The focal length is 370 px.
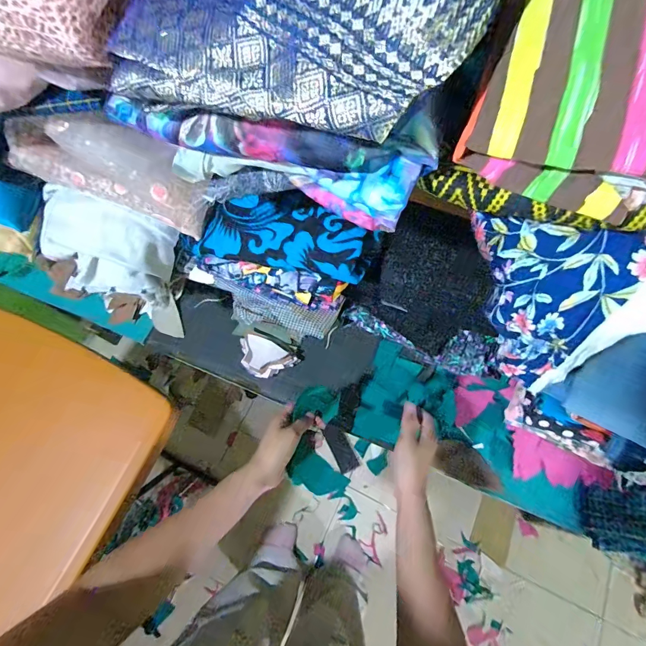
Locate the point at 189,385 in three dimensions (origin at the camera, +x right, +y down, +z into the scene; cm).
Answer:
(-46.7, 21.7, 130.9)

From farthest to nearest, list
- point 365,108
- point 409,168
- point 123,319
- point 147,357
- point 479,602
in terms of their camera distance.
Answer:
1. point 147,357
2. point 479,602
3. point 123,319
4. point 409,168
5. point 365,108

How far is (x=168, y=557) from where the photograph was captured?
38.0cm

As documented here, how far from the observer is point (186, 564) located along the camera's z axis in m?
0.389

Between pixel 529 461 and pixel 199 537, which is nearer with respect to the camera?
pixel 199 537

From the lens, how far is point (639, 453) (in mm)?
307

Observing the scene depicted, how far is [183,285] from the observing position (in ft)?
2.507

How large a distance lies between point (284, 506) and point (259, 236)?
1.083 metres

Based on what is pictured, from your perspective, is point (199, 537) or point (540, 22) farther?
point (199, 537)

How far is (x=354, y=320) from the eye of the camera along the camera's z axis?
1.499 ft

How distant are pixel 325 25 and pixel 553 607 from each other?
1518mm

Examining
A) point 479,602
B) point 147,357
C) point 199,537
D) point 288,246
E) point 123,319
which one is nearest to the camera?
point 288,246

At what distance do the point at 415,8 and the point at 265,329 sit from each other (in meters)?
0.602

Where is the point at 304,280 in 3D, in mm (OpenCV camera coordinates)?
(-19, -43, 381)

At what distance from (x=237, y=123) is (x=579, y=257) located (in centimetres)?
20.4

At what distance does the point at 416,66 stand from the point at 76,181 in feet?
1.334

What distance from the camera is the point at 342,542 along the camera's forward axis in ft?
3.826

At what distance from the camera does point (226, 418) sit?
1.324m

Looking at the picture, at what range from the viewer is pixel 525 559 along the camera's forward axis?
1150 mm

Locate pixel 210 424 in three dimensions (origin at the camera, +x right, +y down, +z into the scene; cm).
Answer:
(-39.4, 35.7, 130.8)

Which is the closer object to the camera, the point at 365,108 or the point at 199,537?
the point at 365,108

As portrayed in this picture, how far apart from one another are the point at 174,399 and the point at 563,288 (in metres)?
1.290

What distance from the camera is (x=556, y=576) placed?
1.137 meters
